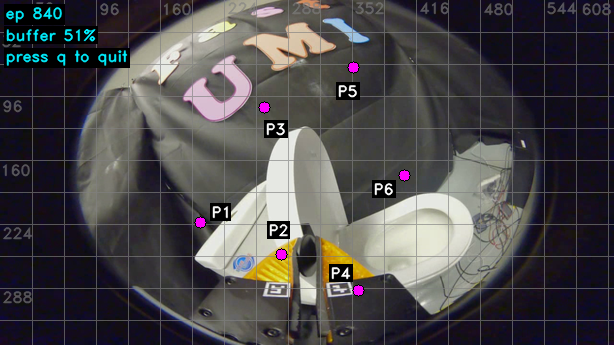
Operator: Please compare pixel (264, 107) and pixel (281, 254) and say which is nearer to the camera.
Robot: pixel (281, 254)
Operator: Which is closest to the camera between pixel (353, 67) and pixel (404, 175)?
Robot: pixel (353, 67)
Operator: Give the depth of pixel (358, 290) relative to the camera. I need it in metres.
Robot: 0.059
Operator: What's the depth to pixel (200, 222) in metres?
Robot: 0.562
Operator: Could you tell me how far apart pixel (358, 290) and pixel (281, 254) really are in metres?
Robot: 0.068
